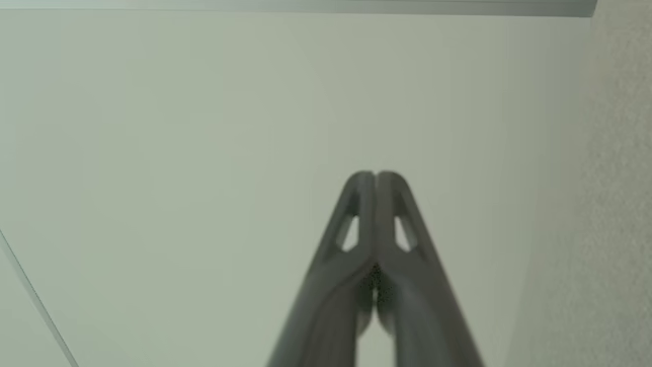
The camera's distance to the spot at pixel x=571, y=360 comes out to 0.37 meters.
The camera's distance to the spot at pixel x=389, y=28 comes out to 0.68 meters.
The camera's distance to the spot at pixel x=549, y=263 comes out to 0.43 meters.
